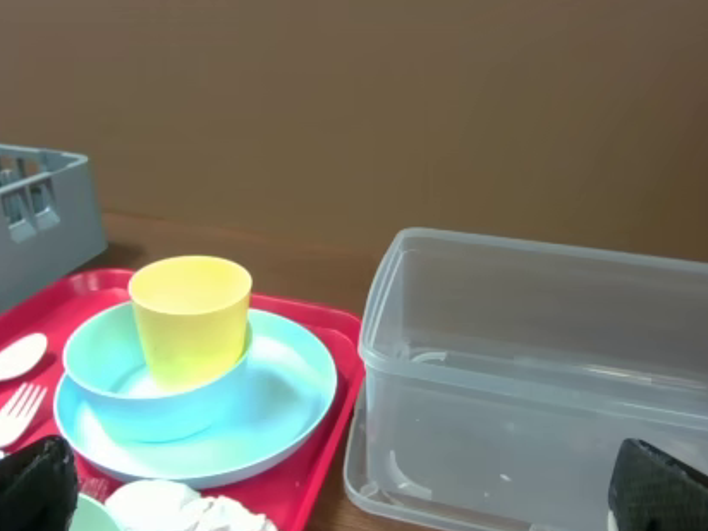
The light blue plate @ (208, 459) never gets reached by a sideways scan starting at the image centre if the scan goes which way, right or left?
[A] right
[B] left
[A] right
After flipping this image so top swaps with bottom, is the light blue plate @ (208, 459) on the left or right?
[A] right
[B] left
[B] left
